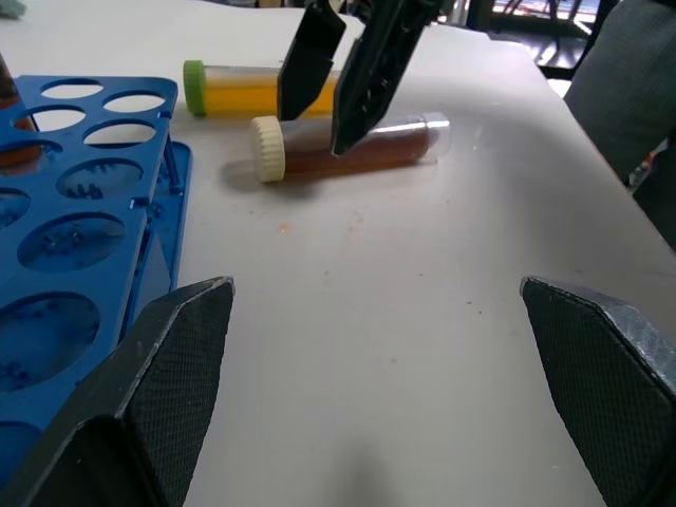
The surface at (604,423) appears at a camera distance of 6.9 cm.
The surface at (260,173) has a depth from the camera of 22.3 cm.
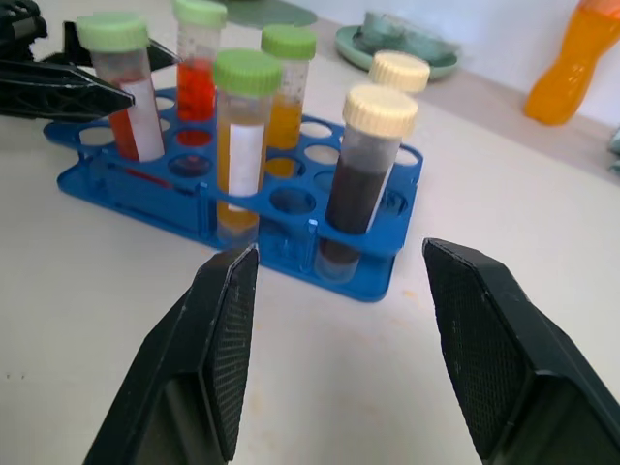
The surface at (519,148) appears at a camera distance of 44.7 cm.
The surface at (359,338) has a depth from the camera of 22.1 cm.
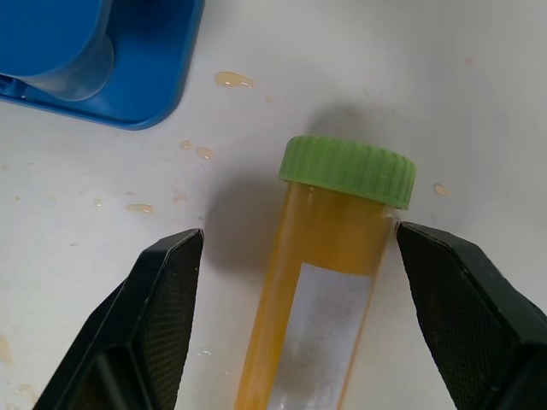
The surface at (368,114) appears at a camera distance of 10.9 cm.
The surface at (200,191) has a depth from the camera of 11.2 cm.
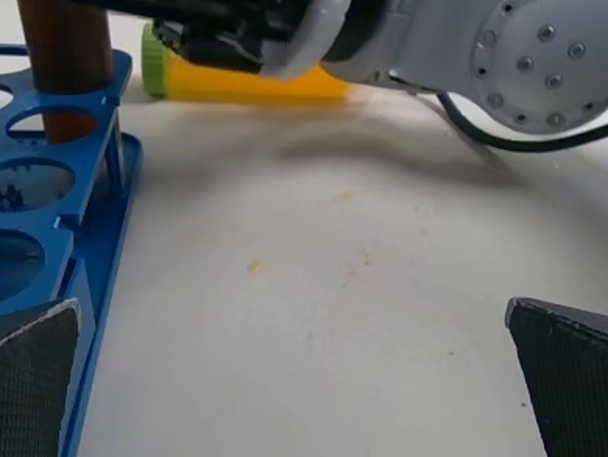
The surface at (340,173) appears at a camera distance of 26.3 cm.
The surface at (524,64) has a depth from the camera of 23.8 cm.
